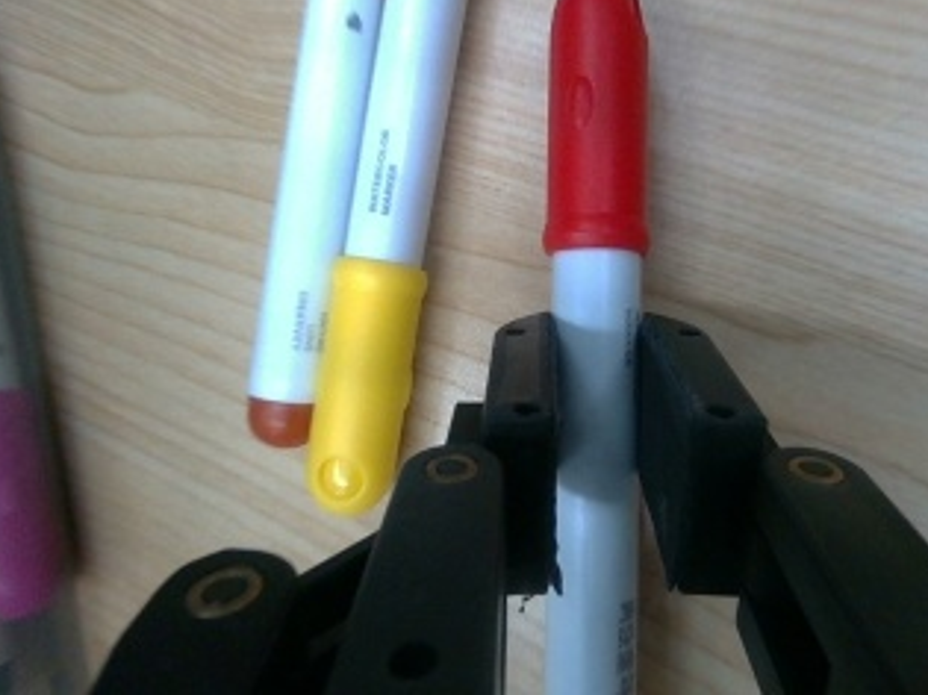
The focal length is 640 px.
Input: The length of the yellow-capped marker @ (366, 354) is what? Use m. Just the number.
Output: 0.046
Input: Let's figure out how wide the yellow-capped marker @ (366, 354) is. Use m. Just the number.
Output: 0.016
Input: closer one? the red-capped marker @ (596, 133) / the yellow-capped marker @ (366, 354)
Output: red-capped marker
